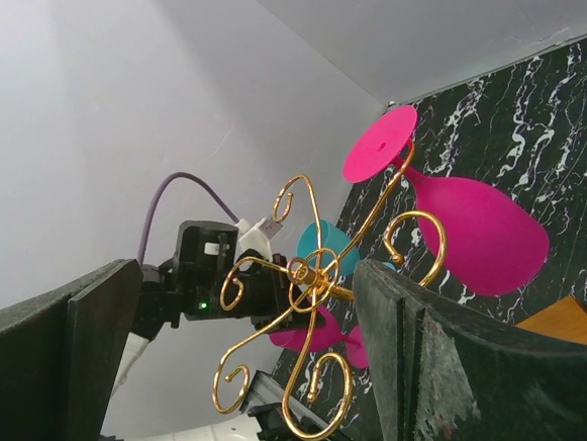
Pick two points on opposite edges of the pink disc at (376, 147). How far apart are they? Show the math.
Real span: about 7.3 cm
Endpoints: (345, 180), (414, 110)
Span in the image = sqrt((414 - 345)^2 + (180 - 110)^2) = 98 px
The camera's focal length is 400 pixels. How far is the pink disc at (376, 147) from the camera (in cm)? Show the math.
Depth = focal length * real span / span in the image = 400 * 7.3 / 98 = 29.8 cm
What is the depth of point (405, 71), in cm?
89.2
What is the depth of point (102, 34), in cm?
75.9
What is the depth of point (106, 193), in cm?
76.6
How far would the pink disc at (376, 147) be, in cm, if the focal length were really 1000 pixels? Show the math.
Depth = focal length * real span / span in the image = 1000 * 7.3 / 98 = 74.5 cm
